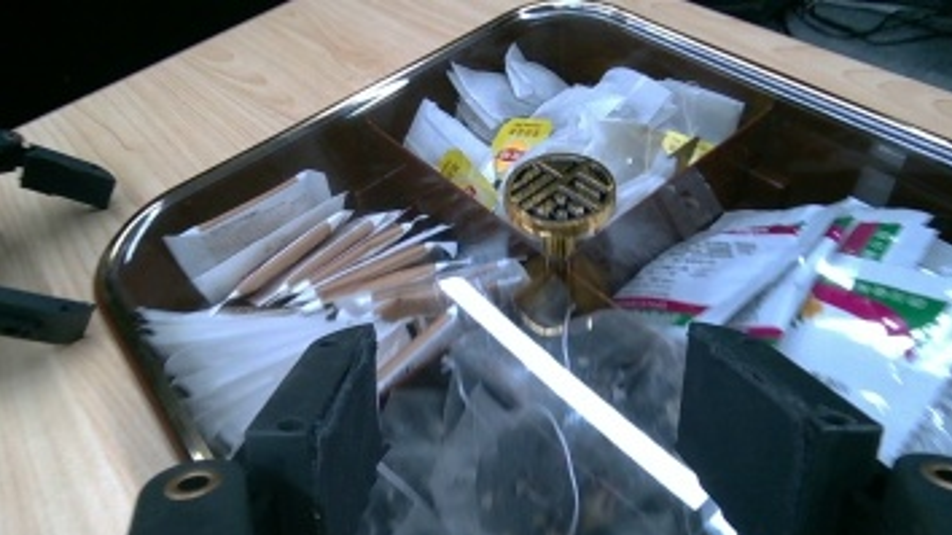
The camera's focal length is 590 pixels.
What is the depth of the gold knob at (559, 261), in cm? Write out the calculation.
Real size ≈ 5.3 cm
Edges: (559, 154), (559, 332)
Size in pixels = 332 - 154 = 178 px
Distance = focal length · real size / size in pixels = 590 · 5.3 / 178 = 17.6 cm
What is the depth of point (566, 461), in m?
0.153
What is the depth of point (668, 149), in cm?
22.8
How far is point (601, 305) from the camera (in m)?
0.186
